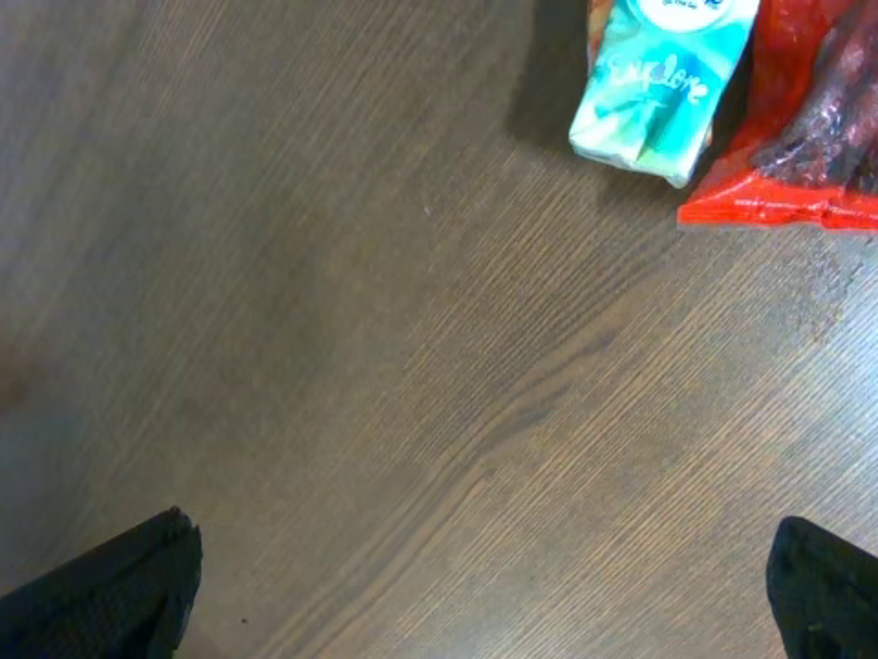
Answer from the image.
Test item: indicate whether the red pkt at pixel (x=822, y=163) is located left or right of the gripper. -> right
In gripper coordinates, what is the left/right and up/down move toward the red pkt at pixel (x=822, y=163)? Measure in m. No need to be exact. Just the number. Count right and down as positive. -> [+0.13, -0.04]
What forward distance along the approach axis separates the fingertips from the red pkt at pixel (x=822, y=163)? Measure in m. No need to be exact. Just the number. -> 0.16
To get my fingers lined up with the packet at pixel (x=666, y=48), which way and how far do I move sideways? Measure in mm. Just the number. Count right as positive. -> +72
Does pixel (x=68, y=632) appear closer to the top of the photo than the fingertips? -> no
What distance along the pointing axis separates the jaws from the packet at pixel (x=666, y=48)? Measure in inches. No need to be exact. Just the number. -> 7
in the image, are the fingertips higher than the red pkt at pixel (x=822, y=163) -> no
